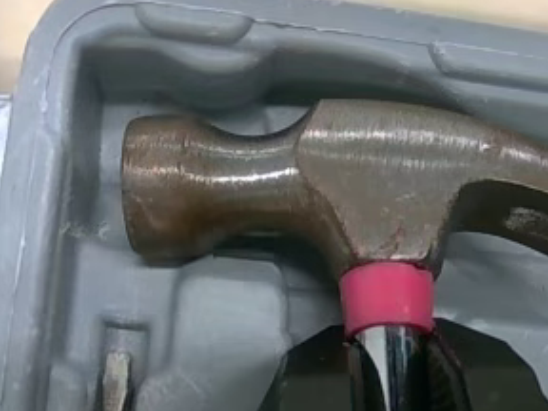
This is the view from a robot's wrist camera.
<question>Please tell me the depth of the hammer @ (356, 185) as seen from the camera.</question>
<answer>Around 0.098 m.</answer>
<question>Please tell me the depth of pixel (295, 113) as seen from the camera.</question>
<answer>That's 0.119 m.</answer>
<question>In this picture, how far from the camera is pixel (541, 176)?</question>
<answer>0.099 m from the camera.</answer>
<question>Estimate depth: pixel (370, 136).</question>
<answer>Around 0.099 m.</answer>
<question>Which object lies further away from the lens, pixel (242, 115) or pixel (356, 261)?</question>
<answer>Pixel (242, 115), by depth.</answer>
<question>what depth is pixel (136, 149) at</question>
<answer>I'd say 0.102 m.</answer>
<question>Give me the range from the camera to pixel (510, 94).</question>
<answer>The camera is 0.109 m from pixel (510, 94).</answer>
